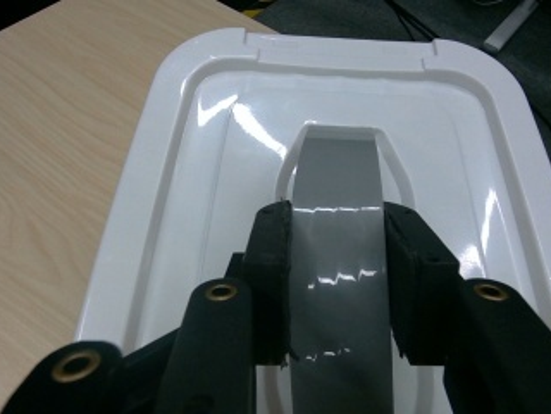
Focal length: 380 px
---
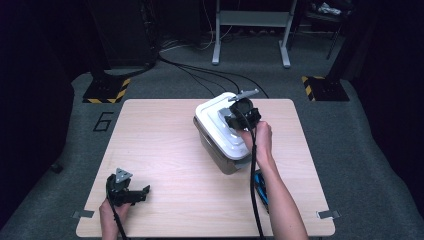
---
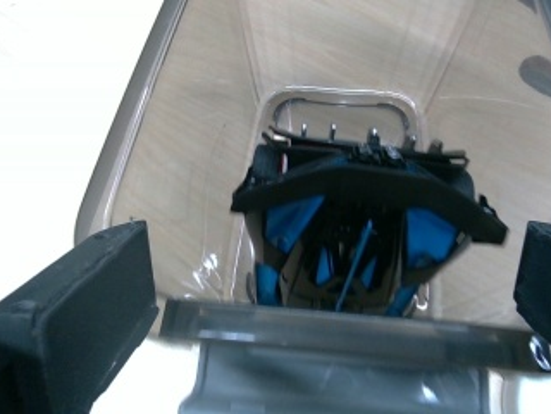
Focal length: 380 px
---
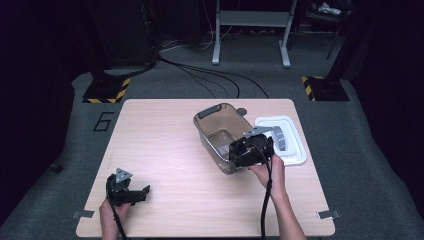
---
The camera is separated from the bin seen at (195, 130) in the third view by 12 inches.
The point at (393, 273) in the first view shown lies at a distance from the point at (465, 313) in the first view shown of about 1 inch.
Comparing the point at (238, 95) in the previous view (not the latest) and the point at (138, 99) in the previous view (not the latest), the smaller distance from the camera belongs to the point at (138, 99) in the previous view (not the latest).
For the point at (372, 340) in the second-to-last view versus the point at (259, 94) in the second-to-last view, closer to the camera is the point at (372, 340) in the second-to-last view.
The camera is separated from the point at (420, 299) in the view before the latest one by 9 inches.
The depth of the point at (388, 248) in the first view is 4 inches.
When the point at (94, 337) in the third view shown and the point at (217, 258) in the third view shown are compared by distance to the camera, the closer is the point at (94, 337) in the third view shown.
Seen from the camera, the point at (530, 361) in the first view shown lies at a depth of 2 inches.
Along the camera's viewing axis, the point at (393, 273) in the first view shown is 3 inches out.
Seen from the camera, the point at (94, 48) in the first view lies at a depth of 18 inches.
